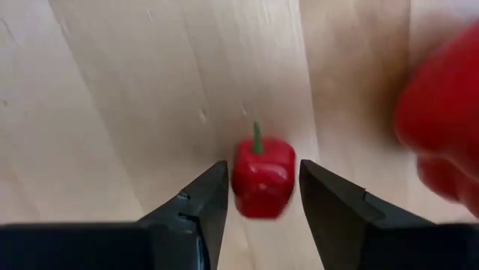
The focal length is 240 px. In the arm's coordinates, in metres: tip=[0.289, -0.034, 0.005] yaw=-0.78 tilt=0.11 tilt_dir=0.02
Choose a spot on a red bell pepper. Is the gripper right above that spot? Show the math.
Red bell pepper: pixel (436, 117)
Going straight down, the gripper lands at: (261, 177)
Offset right in the image ~ 0.057 m
Offset up in the image ~ 0.031 m
Image right, in the arm's axes = (cos(yaw), sin(yaw)) = (cos(-0.78), sin(-0.78)) = (0.711, -0.703)
Image up, in the arm's axes = (-sin(yaw), cos(yaw)) = (0.703, 0.711)
Move = offset right * image right + offset up * image up = 0.057 * (0.711, -0.703) + 0.031 * (0.703, 0.711) = (0.062, -0.018) m
Goal = tip + move = (0.289, -0.034) + (0.062, -0.018) = (0.351, -0.052) m
Distance to move = sqrt(0.062**2 + (-0.018)**2) = 0.065 m
Lined up (within 0.02 m)? 0.065 >= 0.02, so no
